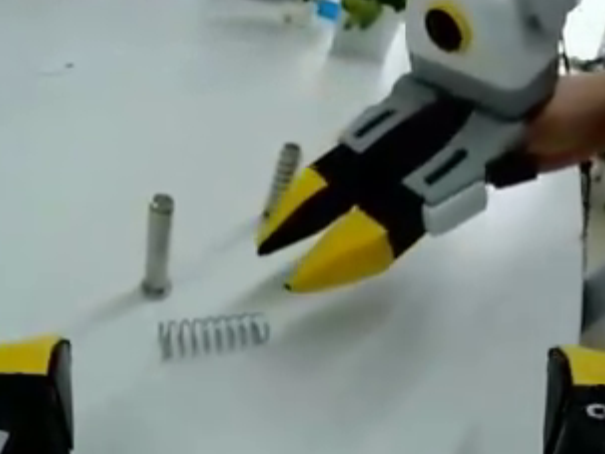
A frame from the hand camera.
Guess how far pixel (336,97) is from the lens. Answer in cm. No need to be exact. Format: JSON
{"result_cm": 58}

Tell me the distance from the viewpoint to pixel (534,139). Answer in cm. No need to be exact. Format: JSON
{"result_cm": 19}

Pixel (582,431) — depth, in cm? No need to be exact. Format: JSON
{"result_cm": 6}

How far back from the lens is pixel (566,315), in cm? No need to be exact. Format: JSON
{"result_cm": 28}

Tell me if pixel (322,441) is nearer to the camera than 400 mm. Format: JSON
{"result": true}

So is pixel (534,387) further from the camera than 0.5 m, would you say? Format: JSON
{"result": false}

